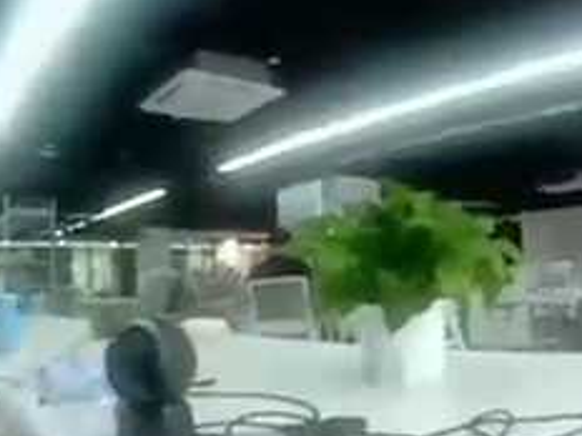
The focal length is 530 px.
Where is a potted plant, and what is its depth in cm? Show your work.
Location: (387, 259)
Edges: (342, 319), (492, 219)
Span in pixels = sqrt((492 - 342)**2 + (319 - 219)**2) = 180 px
Actual span ~ 28.4 cm
Depth = focal length * actual span / span in pixels = 530 * 28.4 / 180 = 83.6 cm
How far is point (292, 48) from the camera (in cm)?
377.7
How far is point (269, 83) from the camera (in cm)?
419.1
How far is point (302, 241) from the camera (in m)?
0.872
